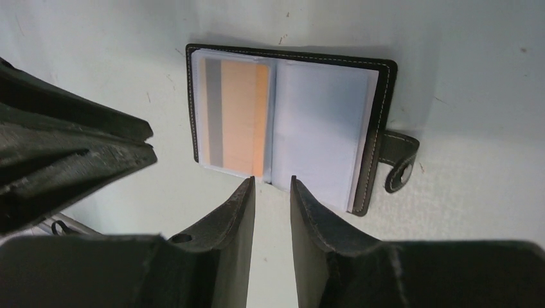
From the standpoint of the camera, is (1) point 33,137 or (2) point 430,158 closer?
(1) point 33,137

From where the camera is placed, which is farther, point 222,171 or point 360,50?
point 222,171

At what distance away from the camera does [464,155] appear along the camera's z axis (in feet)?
0.500

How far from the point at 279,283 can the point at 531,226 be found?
0.660 ft

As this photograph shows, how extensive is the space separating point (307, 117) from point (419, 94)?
66 millimetres

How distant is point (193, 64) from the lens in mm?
212

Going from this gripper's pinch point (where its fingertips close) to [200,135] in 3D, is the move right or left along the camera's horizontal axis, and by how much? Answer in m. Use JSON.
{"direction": "left", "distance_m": 0.059}

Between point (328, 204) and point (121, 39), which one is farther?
point (121, 39)

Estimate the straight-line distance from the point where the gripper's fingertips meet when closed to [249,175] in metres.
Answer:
0.074

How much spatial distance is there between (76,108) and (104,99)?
16.7 centimetres

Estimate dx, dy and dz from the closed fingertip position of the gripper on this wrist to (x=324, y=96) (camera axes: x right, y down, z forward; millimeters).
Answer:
(32, -52, 20)

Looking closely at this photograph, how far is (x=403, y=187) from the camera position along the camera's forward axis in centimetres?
17.6

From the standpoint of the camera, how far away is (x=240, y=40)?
0.649 feet

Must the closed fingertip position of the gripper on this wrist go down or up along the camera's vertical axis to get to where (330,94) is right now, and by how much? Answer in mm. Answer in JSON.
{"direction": "up", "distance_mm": 53}

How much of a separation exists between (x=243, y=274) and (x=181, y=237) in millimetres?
31

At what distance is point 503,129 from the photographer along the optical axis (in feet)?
0.458

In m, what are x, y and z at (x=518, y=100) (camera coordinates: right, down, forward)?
(0.118, -0.026, 0.133)

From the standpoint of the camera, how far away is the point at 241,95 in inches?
7.79

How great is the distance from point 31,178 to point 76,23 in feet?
0.753

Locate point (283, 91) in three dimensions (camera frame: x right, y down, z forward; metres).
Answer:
(0.006, -0.041, 0.182)

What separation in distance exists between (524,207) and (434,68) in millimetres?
89

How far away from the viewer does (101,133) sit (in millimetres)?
148

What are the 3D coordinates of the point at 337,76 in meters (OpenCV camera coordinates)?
(0.036, -0.046, 0.162)

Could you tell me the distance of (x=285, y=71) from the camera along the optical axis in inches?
6.97

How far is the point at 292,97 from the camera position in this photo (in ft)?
0.592

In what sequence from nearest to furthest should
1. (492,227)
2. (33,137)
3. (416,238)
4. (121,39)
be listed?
(33,137) < (492,227) < (416,238) < (121,39)

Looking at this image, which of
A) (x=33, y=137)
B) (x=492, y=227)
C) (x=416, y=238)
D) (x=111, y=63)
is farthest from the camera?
(x=111, y=63)
